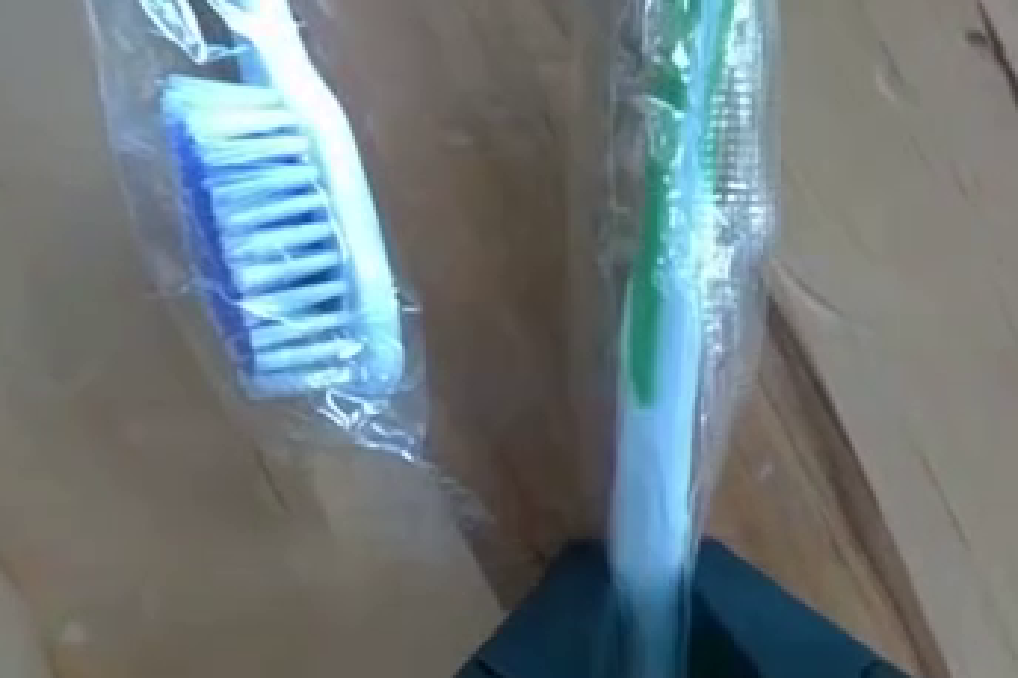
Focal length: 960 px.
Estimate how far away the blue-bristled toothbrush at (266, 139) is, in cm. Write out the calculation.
Real size ≈ 1.4 cm
Edge pixels: (175, 161), (348, 121)
Apparent size = √((348 − 175)² + (161 − 121)²) = 178 px
Distance = focal length × real size ÷ apparent size = 960 × 1.4 ÷ 178 = 7.6 cm
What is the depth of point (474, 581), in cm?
9.2
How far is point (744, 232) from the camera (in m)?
0.09
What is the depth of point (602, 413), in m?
0.09
